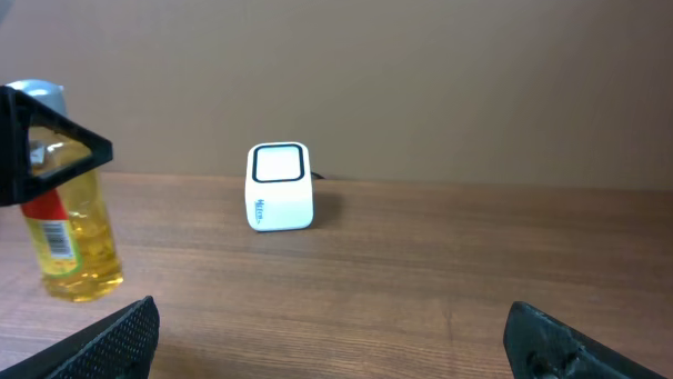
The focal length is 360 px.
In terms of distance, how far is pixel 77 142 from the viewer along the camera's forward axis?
0.24 m

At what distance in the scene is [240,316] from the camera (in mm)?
352

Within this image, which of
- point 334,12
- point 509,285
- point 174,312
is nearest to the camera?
point 174,312

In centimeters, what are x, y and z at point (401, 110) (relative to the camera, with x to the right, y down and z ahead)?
(10.4, -12.7, 58.0)

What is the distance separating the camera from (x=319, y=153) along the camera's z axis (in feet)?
2.08

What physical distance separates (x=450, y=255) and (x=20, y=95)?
41.7 centimetres

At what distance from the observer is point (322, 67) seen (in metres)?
0.56

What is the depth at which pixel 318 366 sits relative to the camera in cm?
30.1

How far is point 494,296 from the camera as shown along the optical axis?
0.37 m

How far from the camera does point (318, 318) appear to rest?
1.142ft

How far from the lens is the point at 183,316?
0.35 m

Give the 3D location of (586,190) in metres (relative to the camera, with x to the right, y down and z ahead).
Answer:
(0.410, 0.002, 0.589)

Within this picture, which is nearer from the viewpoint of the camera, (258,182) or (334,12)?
(258,182)

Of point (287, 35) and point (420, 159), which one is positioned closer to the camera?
point (287, 35)

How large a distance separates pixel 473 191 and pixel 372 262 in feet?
0.85

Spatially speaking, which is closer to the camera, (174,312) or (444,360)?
(444,360)

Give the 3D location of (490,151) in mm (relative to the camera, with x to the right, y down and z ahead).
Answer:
(253, -62, 593)

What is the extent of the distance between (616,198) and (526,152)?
150 millimetres

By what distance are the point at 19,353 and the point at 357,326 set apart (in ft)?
0.99

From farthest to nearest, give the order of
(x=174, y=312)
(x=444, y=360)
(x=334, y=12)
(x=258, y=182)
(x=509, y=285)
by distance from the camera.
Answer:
(x=334, y=12)
(x=258, y=182)
(x=509, y=285)
(x=174, y=312)
(x=444, y=360)

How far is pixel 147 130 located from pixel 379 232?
46.9cm

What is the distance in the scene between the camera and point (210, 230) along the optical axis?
49.8 centimetres

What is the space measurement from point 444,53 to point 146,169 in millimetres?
576
